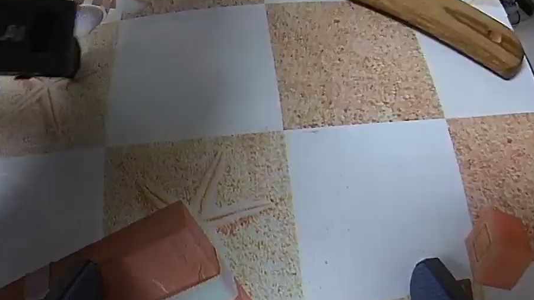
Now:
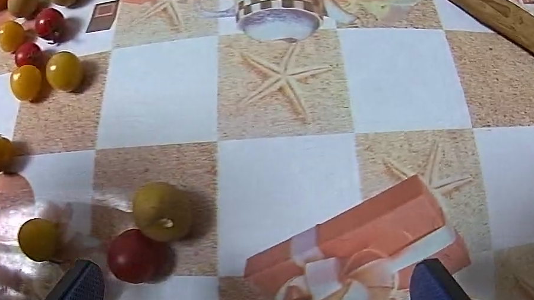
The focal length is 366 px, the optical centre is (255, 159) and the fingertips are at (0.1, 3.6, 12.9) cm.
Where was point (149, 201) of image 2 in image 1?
out of view
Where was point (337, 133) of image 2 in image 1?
[86, 148]
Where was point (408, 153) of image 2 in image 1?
[173, 171]
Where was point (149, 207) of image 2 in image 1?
out of view
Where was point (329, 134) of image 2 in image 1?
[77, 150]
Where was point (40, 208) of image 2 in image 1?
out of view
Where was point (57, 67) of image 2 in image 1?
out of view
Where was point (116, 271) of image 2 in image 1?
out of view
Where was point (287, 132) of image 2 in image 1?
[35, 149]
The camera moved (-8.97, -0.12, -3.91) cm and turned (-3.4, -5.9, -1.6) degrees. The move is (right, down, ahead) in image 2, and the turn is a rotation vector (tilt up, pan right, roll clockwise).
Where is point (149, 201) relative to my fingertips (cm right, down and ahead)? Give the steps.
Match in image 1: out of view, so can't triangulate
Estimated depth ≈ 14.7 cm
Right of the camera ≈ -4.4 cm
Down from the camera ≈ 1.8 cm
Offset = (right, down, depth) - fingertips = (-4.4, 1.8, 14.7) - (0.1, 3.6, 12.9) = (-4.5, -1.8, 1.8) cm
Between the fingers? no
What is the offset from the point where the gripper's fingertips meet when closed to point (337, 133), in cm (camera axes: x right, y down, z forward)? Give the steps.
Match in image 1: (86, 148)
Lens distortion: large, but it has little effect on this depth
With the camera's turn undone = (86, 148) rotated by (3.4, 5.9, 1.6) degrees = (130, 123)
Disparity in x = 130 - 337 = -207 px
Pixels from centre = 130 - 255 = -125 px
Depth = (focal length · move right - pixels from centre · move ahead) / disparity = (366 · (-8.97) - (-125) · (-3.91)) / (-207) = (-3283.02 - 488.75) / (-207) = -3771.77 / (-207) = 18.2 cm
Right of the camera = (x - centre x) · depth / focal length = (337 - 255) · 18.2 / 366 = 4.1 cm
Down from the camera = (y - centre y) · depth / focal length = (133 - 159) · 18.2 / 366 = -1.3 cm
Offset = (right, down, depth) - fingertips = (4.1, -1.3, 18.2) - (0.1, 3.6, 12.9) = (4.0, -4.9, 5.3) cm
Between the fingers? no
